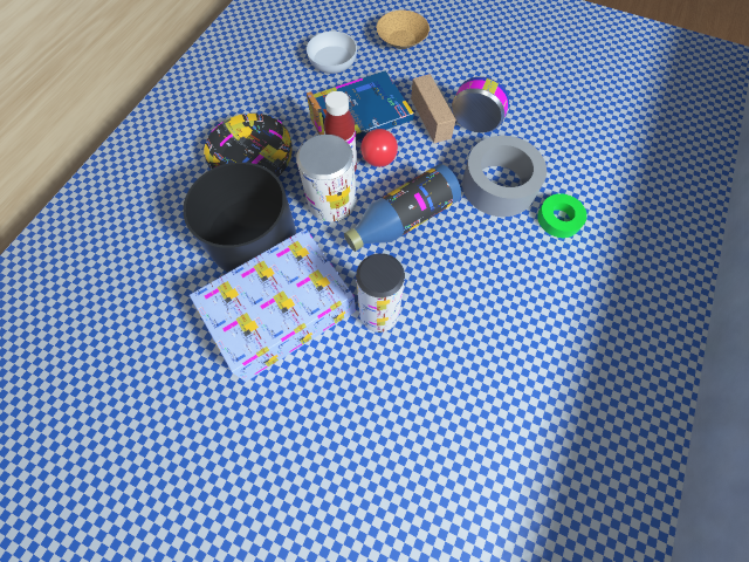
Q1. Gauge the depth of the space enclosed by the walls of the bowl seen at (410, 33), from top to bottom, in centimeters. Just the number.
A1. 2.3

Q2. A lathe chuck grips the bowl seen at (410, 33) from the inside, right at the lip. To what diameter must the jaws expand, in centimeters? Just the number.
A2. 9.3

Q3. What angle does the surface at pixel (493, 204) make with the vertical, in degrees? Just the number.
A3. 0

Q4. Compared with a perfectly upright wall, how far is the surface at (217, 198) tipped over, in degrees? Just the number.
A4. 1

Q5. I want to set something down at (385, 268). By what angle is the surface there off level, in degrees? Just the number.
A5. 0

